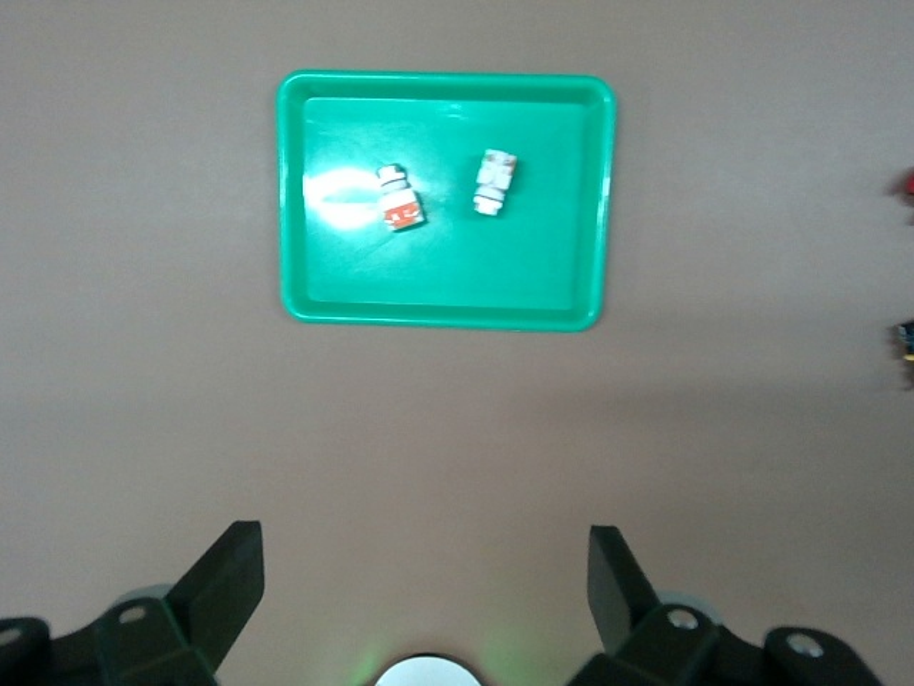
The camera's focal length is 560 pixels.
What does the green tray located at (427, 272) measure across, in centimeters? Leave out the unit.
33.7
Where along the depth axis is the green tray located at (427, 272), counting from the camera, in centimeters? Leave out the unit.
60.2
